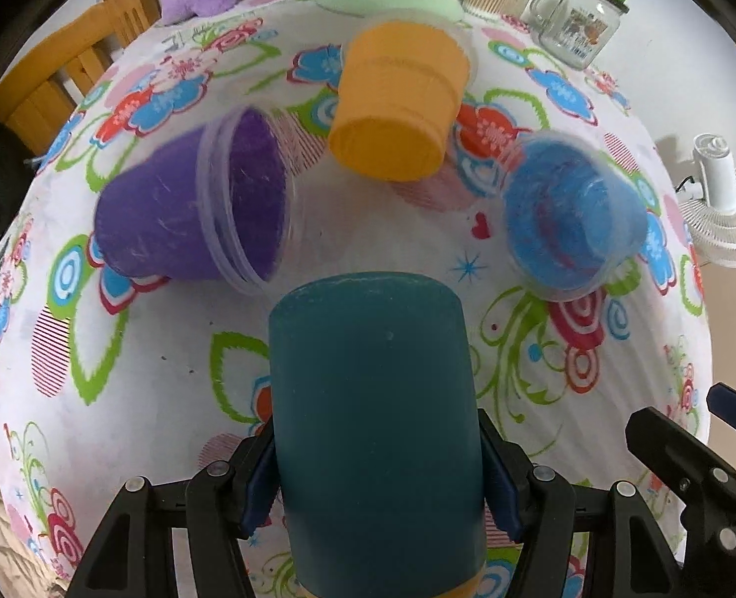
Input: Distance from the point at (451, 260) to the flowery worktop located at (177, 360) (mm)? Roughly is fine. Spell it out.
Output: One hundred forty-two millimetres
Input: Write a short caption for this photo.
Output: Gripper and colourful cups on a floral tablecloth
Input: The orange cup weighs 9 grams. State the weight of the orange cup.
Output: 9 grams
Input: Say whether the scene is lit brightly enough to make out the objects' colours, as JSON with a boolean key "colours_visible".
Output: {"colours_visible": true}
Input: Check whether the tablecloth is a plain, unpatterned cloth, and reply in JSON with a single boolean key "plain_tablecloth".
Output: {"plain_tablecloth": false}
